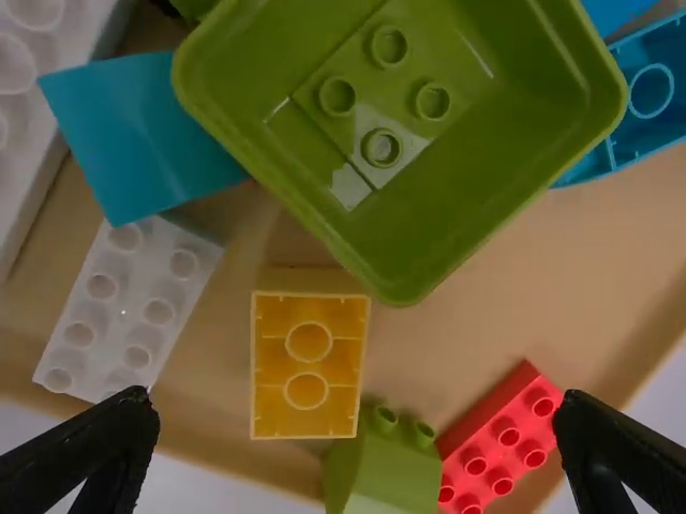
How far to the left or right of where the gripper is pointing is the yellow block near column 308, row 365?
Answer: For the yellow block near column 308, row 365: 1.3 cm to the left.
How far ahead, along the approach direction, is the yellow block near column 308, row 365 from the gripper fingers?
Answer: Around 2.6 cm forward.
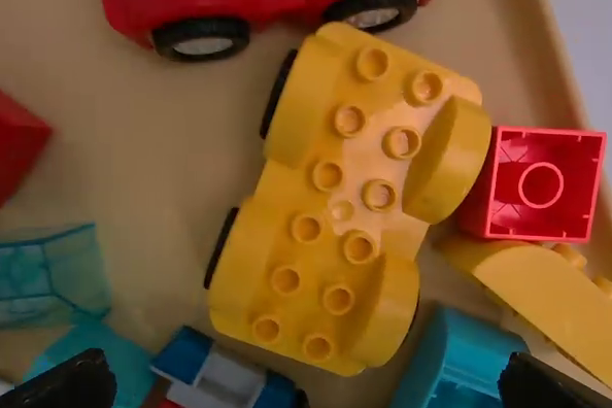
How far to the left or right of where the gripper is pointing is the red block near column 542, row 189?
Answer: For the red block near column 542, row 189: 7.1 cm to the right.
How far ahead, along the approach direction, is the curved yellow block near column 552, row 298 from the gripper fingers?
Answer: Around 2.1 cm forward.
